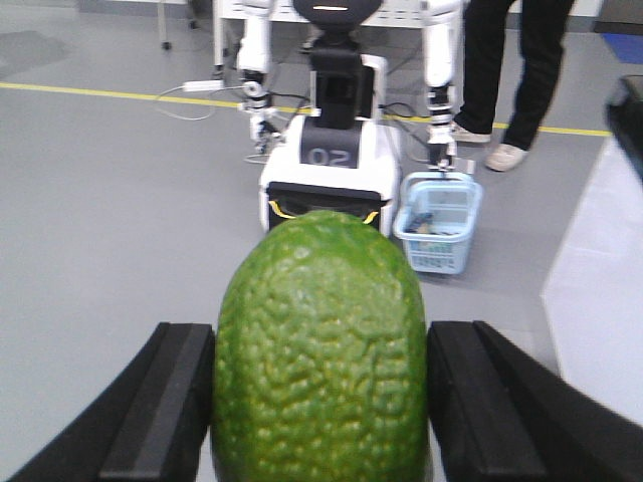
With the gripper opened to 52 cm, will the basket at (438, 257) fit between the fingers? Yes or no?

Yes.

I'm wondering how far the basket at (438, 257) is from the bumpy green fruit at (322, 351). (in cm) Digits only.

154.9

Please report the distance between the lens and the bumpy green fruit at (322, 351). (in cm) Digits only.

9.9

